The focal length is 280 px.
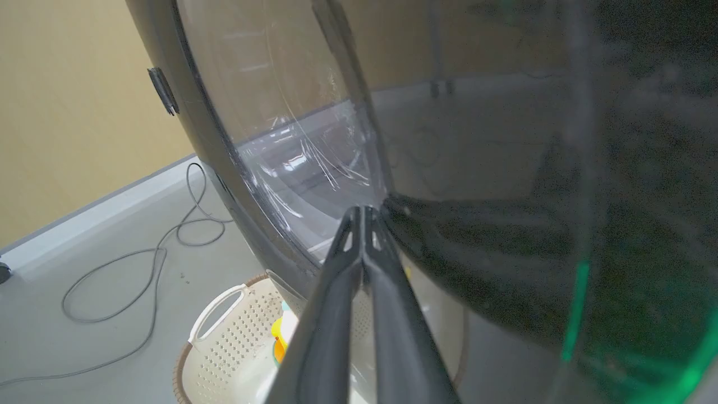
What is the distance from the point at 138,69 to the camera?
2.584ft

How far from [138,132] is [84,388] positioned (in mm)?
706

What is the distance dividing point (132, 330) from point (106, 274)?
0.735ft

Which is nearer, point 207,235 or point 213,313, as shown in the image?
point 213,313

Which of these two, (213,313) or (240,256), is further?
(240,256)

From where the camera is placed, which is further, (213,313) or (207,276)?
(207,276)

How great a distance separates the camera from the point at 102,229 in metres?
0.815

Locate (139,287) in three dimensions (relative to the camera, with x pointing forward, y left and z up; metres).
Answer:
(0.659, 0.543, -0.211)

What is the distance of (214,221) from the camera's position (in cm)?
81.9

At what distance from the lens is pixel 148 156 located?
90.1cm

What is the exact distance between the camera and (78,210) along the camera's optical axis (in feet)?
2.580

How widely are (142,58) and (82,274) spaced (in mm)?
635

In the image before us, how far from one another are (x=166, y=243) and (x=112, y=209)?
28.7 cm

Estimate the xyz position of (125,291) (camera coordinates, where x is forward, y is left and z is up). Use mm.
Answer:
(651, 576, -221)

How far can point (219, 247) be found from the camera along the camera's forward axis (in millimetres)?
743

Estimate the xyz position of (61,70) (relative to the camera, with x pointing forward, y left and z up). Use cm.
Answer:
(65.1, 76.5, 33.6)

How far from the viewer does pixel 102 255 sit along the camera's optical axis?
0.741 meters

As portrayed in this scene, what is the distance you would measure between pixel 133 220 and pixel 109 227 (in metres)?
0.068

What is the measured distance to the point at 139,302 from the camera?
0.629m

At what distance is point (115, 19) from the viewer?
70.1cm

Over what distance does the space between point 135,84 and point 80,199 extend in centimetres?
38.2
